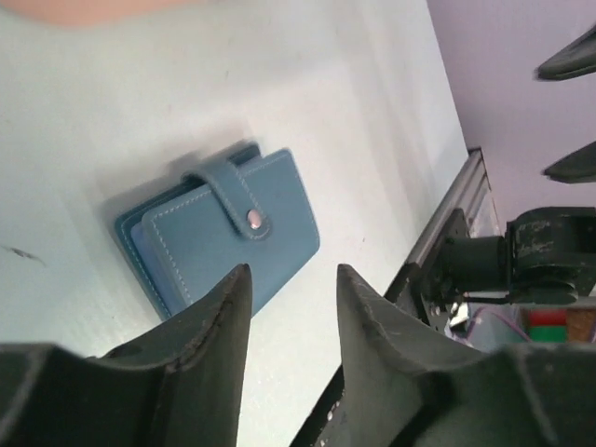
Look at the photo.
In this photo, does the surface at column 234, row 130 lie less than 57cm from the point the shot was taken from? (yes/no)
Yes.
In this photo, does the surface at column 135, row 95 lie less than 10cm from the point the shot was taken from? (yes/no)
No.
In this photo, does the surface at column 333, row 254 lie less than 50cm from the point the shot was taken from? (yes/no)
Yes.
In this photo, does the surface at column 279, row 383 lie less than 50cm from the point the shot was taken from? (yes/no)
Yes.
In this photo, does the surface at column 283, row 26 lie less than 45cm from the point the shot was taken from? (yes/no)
Yes.
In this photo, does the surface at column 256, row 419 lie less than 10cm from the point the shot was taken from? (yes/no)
No.
